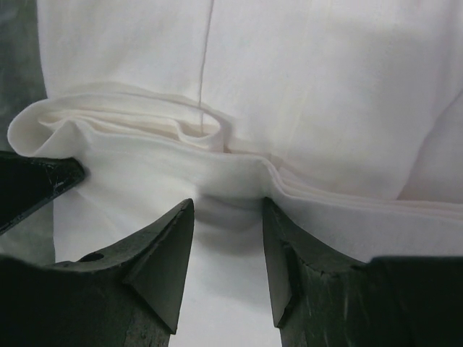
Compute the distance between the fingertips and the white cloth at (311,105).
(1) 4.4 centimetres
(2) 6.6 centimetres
2

